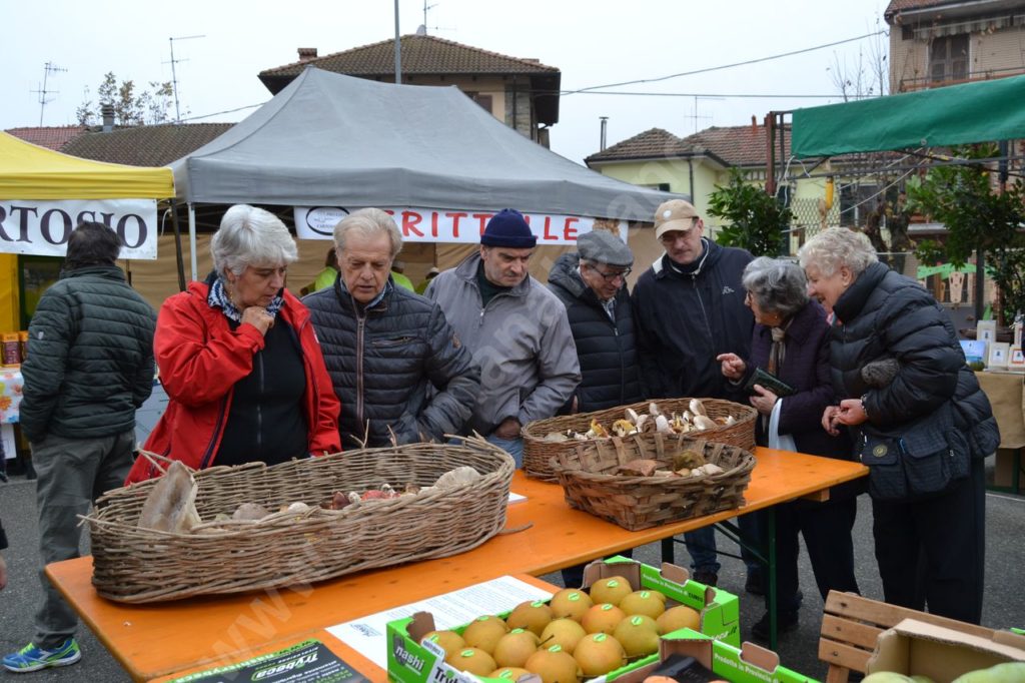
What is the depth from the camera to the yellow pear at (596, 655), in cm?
128.0
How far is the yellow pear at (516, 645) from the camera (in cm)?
130.3
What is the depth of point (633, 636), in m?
1.337
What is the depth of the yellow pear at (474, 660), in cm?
125.6
